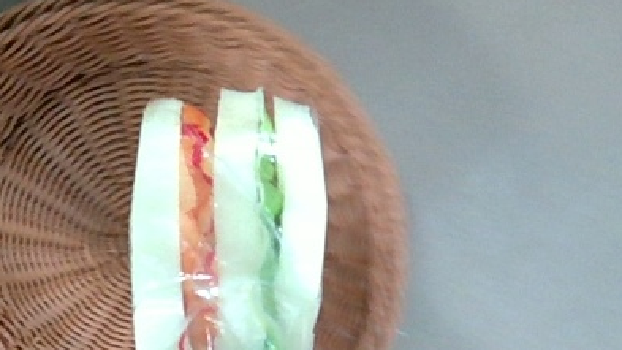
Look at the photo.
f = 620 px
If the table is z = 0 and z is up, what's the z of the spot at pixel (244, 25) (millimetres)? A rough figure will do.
~54 millimeters.
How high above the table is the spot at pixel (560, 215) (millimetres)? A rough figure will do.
~0 millimeters.
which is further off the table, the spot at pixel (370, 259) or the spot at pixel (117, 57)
The spot at pixel (370, 259).
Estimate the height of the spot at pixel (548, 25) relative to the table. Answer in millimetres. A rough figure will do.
~0 millimeters.
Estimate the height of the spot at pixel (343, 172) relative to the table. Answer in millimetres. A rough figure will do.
~39 millimeters.
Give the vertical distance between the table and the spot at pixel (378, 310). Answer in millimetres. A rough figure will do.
~56 millimeters.
